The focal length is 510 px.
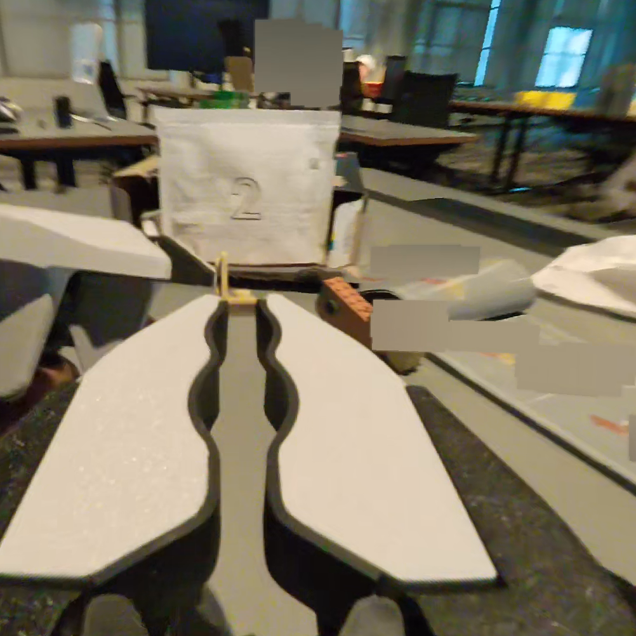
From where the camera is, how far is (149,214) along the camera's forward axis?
0.537 meters

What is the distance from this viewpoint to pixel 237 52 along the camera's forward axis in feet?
11.706

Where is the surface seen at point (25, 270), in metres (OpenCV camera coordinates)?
(-0.088, -0.015, 0.140)

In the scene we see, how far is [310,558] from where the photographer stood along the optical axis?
0.069 metres

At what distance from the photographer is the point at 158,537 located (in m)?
0.064

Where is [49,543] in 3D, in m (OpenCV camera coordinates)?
(-0.036, 0.029, 0.061)

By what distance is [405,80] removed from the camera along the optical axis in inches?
139.83

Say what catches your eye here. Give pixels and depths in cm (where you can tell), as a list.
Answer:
- brown lego build [346,312]: 38.1 cm
- white numbered bag [244,183]: 48.8 cm
- printed sheet [591,401]

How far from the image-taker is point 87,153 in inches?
71.76

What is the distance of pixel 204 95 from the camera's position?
4.263 meters

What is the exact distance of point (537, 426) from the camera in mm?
320
